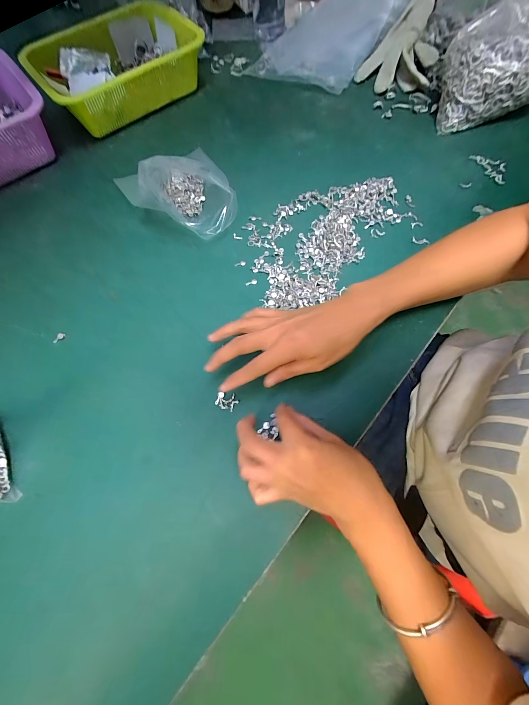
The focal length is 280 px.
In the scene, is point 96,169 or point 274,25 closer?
point 96,169

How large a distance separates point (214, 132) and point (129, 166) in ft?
0.509

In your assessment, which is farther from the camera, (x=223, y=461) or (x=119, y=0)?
(x=119, y=0)

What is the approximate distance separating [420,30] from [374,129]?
218 millimetres

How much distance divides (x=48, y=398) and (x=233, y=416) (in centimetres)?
21.6

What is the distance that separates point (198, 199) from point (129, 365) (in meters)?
0.266

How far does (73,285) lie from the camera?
1.198 ft

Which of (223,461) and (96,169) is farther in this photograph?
(96,169)

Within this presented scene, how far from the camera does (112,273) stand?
1.241 feet

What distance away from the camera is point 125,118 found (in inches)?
18.74

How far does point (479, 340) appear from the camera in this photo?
423 mm

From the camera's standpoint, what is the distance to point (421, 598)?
223 mm

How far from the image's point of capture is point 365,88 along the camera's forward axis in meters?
0.506

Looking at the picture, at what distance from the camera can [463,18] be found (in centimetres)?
51.3

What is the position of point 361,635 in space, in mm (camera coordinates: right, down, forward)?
(271, 805, 797)

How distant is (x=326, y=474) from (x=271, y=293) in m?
0.216

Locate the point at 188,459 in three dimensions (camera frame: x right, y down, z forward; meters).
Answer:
(-0.080, 0.112, 0.288)

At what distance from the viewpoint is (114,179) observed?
423 millimetres

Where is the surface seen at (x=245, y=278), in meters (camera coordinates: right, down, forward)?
(-0.027, -0.096, 0.365)

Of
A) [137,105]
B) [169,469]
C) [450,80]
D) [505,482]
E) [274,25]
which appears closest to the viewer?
[505,482]

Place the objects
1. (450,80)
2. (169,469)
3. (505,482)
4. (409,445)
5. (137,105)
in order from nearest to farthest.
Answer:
(505,482), (169,469), (409,445), (450,80), (137,105)

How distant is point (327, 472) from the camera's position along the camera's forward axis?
22.7cm

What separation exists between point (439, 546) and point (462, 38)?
2.303 ft
